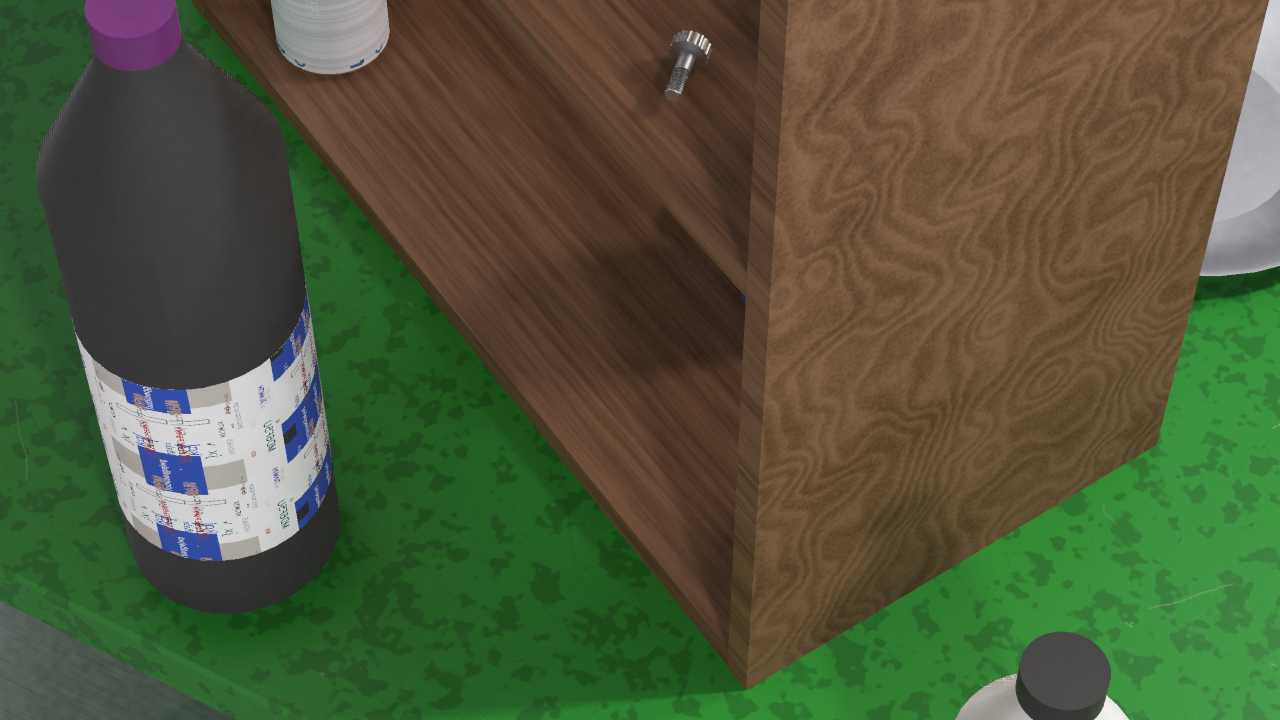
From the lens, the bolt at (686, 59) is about 997 mm away.
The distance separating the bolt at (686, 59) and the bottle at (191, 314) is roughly 197 mm.
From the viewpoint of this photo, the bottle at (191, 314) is 1012 mm away.
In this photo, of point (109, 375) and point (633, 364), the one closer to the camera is point (109, 375).
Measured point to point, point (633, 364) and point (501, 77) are 178 mm apart.
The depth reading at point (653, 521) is 1182 mm.
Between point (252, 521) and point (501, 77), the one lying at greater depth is point (501, 77).
